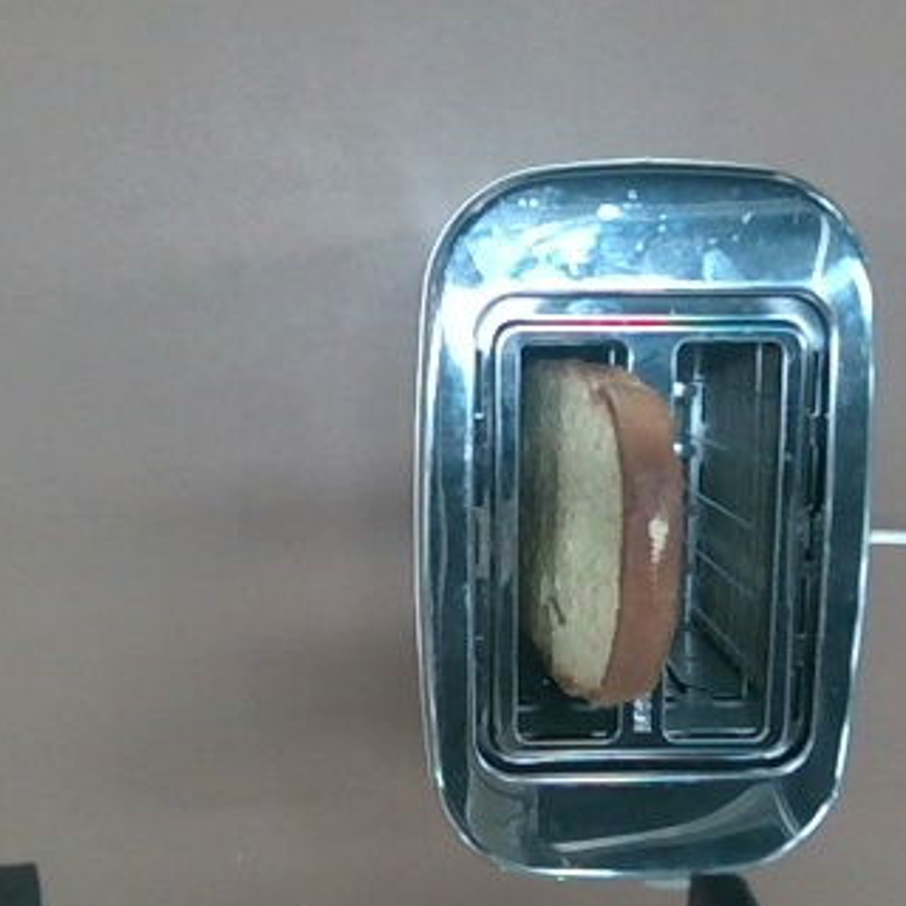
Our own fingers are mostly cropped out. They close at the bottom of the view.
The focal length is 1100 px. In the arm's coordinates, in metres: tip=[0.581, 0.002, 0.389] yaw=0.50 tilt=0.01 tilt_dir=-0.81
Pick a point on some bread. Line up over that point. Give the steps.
Bread: at (601, 488)
Spot straight below the gripper: (417, 518)
Offset right in the picture: about 0.061 m
Offset up in the picture: about 0.040 m
Picture right, in the arm's axes = (cos(yaw), sin(yaw)) = (cos(0.50), sin(0.50)) = (0.878, 0.479)
Picture up, in the arm's axes = (-sin(yaw), cos(yaw)) = (-0.479, 0.878)
Move = offset right * picture right + offset up * picture up = 0.061 * (0.878, 0.479) + 0.040 * (-0.479, 0.878) = (0.034, 0.064) m
Target = tip + move = (0.581, 0.002) + (0.034, 0.064) = (0.615, 0.066) m
Distance to move = sqrt(0.034^2 + 0.064^2) = 0.072 m
Lined up already (within 0.02 m)? 0.072 >= 0.02, so no
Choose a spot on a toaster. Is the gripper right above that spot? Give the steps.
Toaster: at (714, 281)
Spot straight below the gripper: (417, 518)
Offset right in the picture: about 0.102 m
Offset up in the picture: about 0.103 m
Picture right, in the arm's axes = (cos(yaw), sin(yaw)) = (cos(0.50), sin(0.50)) = (0.878, 0.479)
Picture up, in the arm's axes = (-sin(yaw), cos(yaw)) = (-0.479, 0.878)
Move = offset right * picture right + offset up * picture up = 0.102 * (0.878, 0.479) + 0.103 * (-0.479, 0.878) = (0.040, 0.139) m
Target = tip + move = (0.581, 0.002) + (0.040, 0.139) = (0.621, 0.141) m
Distance to move = sqrt(0.040^2 + 0.139^2) = 0.145 m
Lined up (within 0.02 m)? 0.145 >= 0.02, so no
